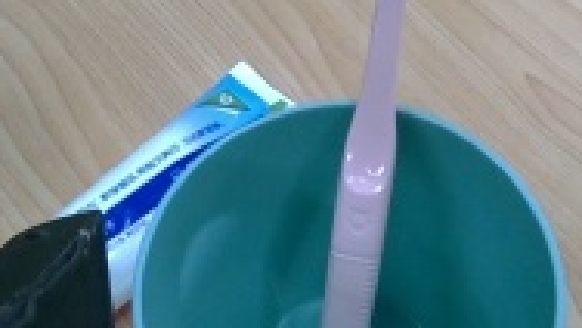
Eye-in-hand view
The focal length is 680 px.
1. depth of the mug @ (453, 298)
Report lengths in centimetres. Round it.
Estimated at 19cm.
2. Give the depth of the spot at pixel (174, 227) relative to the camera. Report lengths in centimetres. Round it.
15cm from the camera.
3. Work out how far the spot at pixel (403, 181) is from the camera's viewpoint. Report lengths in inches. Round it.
Depth: 7in.
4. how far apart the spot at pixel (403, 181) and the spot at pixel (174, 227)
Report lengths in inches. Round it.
Best guess: 2in.
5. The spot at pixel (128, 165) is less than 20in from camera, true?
yes
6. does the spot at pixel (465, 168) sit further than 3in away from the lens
yes
